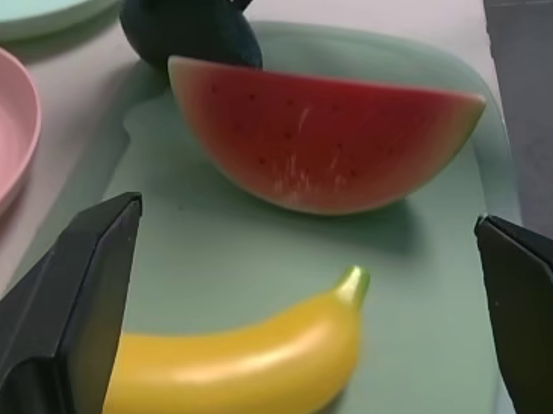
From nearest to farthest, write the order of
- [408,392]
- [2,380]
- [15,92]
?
[2,380]
[408,392]
[15,92]

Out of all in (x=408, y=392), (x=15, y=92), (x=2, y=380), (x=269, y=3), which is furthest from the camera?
(x=269, y=3)

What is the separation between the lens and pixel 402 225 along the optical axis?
27.1 cm

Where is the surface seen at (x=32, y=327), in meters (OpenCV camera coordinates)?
(-0.034, 0.017, 0.082)

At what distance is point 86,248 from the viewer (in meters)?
0.10

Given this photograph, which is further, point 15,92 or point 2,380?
point 15,92

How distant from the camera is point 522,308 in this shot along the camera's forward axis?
4.15 inches

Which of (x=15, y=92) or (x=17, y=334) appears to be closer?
(x=17, y=334)

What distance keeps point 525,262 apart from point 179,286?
0.542 ft

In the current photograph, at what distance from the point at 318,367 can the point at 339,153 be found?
0.288 feet

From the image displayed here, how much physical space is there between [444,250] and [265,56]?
173mm

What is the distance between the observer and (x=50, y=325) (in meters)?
0.08

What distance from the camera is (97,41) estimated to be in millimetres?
367

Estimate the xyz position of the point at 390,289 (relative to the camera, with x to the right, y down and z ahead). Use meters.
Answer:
(0.047, 0.034, 0.247)

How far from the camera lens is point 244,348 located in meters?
0.19

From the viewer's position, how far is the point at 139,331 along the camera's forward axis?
0.754 ft

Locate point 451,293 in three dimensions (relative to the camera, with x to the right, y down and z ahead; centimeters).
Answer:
(7.1, 3.5, 24.6)

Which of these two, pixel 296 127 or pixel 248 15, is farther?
pixel 248 15

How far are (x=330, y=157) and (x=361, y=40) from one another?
0.17 m

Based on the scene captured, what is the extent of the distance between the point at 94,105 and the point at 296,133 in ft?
0.47

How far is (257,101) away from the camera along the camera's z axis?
0.23 m

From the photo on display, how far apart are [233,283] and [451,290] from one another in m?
0.09

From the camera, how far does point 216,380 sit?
0.577 ft
